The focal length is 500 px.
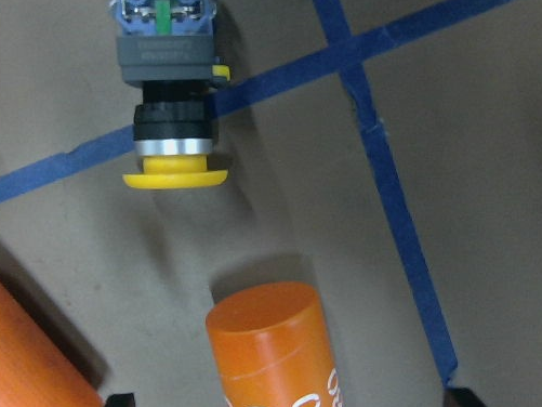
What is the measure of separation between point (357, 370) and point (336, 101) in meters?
0.120

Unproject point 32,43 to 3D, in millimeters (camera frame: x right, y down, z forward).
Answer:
(-94, -63, 196)

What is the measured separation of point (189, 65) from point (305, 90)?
5.2cm

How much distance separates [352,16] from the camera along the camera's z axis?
20.2cm

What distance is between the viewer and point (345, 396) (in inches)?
9.05

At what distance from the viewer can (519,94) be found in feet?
0.694

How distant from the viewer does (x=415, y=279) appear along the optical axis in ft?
0.728

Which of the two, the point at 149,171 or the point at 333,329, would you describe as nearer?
the point at 149,171

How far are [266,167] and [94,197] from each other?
73 mm

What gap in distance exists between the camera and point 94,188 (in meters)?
0.206

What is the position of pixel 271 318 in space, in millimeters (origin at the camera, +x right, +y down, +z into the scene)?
(0, 43, 186)

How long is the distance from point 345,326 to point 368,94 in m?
0.100

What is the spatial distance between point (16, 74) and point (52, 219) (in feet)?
0.196

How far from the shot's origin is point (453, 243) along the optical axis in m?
0.220

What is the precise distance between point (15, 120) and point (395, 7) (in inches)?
6.22

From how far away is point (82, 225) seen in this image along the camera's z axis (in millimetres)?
208

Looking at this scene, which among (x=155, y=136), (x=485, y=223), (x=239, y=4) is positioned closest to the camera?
(x=155, y=136)

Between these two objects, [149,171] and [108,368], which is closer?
[149,171]

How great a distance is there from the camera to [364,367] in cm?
22.8

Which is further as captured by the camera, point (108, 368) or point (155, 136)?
point (108, 368)

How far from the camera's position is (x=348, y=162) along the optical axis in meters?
0.211

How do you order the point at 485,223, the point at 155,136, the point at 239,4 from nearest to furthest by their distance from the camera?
the point at 155,136 < the point at 239,4 < the point at 485,223

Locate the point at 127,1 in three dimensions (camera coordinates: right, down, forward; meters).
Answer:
(-0.049, -0.069, 0.172)
